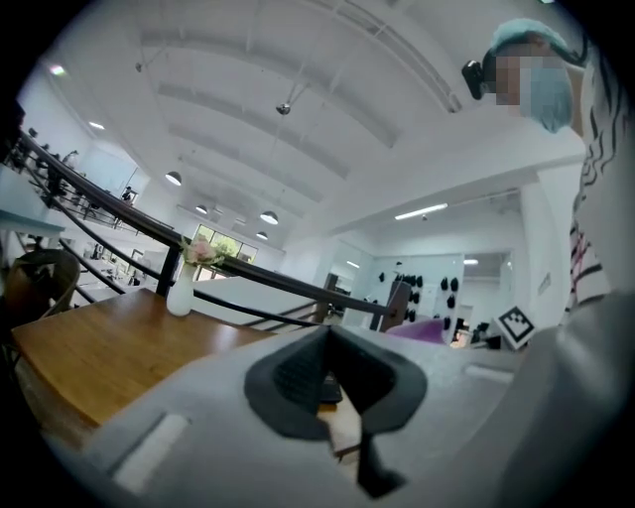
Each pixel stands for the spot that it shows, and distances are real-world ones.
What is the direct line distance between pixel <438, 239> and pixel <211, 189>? About 771.8 centimetres
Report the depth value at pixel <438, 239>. About 296.3 centimetres
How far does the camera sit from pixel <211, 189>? About 496.4 centimetres
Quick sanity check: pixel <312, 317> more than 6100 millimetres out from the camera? No
